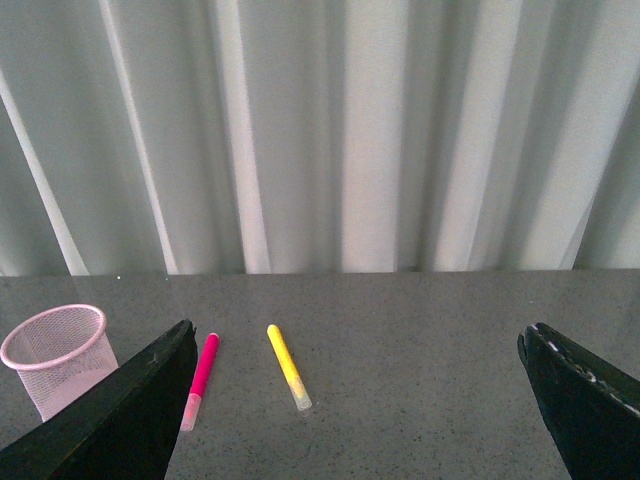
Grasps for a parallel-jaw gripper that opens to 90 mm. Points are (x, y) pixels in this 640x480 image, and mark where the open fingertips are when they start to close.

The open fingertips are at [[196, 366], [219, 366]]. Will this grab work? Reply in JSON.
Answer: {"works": true}

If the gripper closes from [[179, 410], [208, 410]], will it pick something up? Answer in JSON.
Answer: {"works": false, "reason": "off_balance"}

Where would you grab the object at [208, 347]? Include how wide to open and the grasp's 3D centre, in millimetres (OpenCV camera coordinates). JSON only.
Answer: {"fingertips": [[192, 373], [219, 373]], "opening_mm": 31, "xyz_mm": [-134, 150, 464]}

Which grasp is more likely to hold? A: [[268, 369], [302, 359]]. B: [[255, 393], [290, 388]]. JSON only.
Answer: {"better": "A", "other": "finger_hits_object"}

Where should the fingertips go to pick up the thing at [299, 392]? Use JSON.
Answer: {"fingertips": [[270, 368], [299, 359]]}

